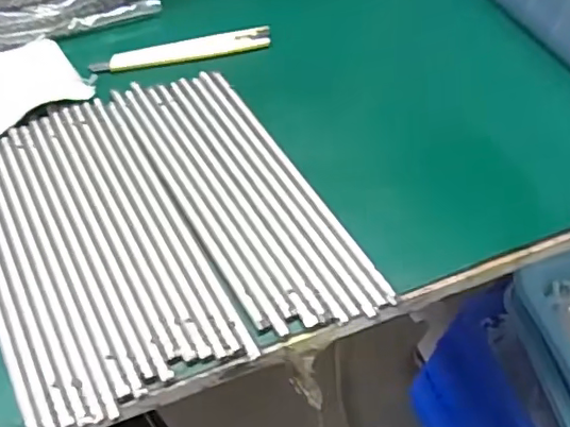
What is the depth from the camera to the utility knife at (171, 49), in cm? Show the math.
Opposite edges: (89, 70), (269, 35)
Real size across the line of sight: about 14.4 cm
Size in the image = sqrt((269 - 89)^2 + (70 - 35)^2) = 183 px
Focal length: about 610 px
Depth = focal length * real size / size in the image = 610 * 14.4 / 183 = 48.0 cm
